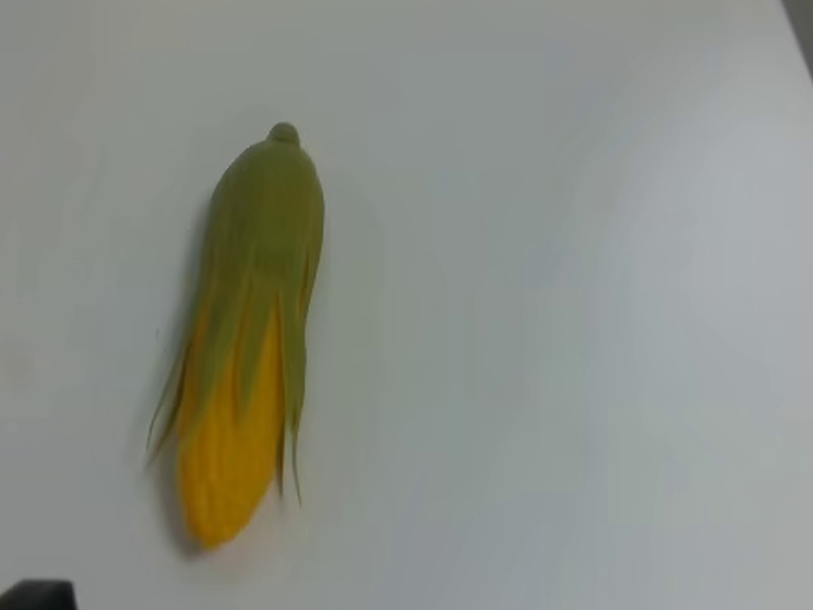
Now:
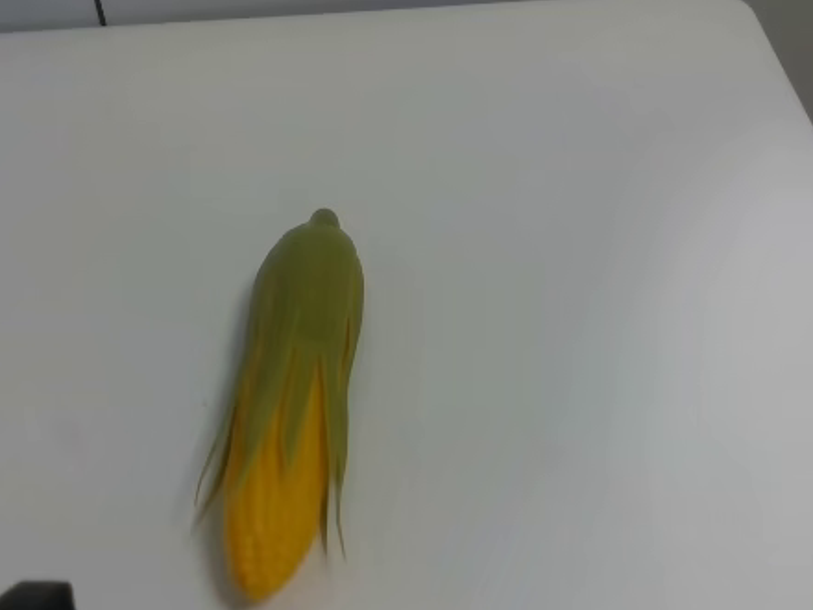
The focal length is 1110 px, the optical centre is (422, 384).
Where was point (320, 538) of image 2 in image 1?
[276, 483]
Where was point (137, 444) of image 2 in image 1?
[86, 377]
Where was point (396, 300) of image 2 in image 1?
[357, 223]
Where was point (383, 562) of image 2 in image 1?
[341, 507]
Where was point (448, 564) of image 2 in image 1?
[407, 509]
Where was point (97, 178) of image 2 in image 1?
[38, 77]
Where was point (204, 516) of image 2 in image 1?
[157, 455]
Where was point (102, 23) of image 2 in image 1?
out of view
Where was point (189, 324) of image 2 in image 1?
[139, 246]
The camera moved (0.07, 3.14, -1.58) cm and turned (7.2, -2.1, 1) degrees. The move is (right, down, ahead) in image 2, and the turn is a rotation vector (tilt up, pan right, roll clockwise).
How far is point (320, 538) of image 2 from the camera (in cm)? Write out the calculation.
Match in image 1: (276, 483)
Lens distortion: small
Without the rotation = (276, 483) rotated by (-7.2, 2.1, -1) degrees = (318, 627)
Parallax in y = 627 − 538 = 89 px
Pixels from centre = 627 − 384 = 243 px
Depth = (focal length × move down − pixels from centre × move ahead) ÷ parallax = (1110 × 3.14 − 243 × (-1.58)) ÷ 89 = (3485.4 − (-383.94)) ÷ 89 = 3869.34 ÷ 89 = 43.5 cm
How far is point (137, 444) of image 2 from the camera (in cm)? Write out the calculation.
Match in image 1: (86, 377)
Lens distortion: small
Without the rotation = (86, 377) rotated by (-7.2, 2.1, -1) degrees = (129, 522)
Parallax in y = 522 − 444 = 78 px
Pixels from centre = 522 − 384 = 138 px
Depth = (focal length × move down − pixels from centre × move ahead) ÷ parallax = (1110 × 3.14 − 138 × (-1.58)) ÷ 78 = (3485.4 − (-218.04)) ÷ 78 = 3703.44 ÷ 78 = 47.5 cm
